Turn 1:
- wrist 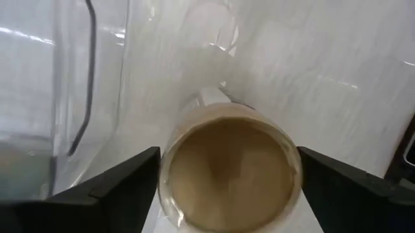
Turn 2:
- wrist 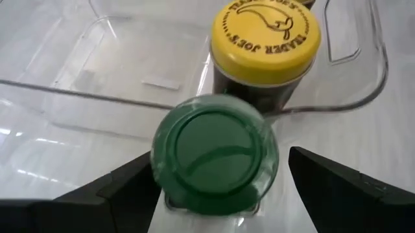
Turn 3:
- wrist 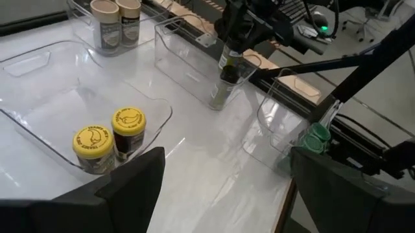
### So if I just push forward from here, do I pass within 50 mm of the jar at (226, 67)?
yes

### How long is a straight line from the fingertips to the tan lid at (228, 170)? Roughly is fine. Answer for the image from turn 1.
It measures 18 mm.

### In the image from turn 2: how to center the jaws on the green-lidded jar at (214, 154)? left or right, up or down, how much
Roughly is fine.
Roughly 8 mm left and 19 mm up.

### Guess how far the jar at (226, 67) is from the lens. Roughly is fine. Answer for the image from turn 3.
It's 485 mm away.

